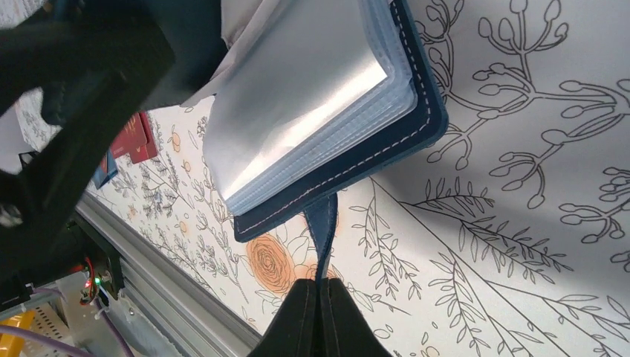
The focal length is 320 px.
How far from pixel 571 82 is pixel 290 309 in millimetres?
92

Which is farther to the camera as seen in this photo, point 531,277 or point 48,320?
point 48,320

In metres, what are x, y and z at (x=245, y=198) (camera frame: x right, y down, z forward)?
(-0.026, 0.006, 0.118)

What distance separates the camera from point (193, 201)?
0.741 feet

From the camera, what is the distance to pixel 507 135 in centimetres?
9.5

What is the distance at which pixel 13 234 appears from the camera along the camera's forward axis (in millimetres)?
91

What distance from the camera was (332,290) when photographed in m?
0.081

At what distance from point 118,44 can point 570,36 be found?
0.118 m

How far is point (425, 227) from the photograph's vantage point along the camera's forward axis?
0.391 ft

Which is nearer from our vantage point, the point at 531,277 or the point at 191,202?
the point at 531,277

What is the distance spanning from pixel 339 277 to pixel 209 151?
0.276 ft

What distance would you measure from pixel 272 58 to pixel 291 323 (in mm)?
75

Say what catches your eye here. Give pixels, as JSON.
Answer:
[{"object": "clear sleeves", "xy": [297, 97]}]

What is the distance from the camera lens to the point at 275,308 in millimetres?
195

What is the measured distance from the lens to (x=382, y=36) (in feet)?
0.259

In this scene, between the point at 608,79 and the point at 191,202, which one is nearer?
the point at 608,79

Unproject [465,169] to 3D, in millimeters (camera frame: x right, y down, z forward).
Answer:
(49, -4, 105)

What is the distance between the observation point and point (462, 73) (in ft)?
0.322
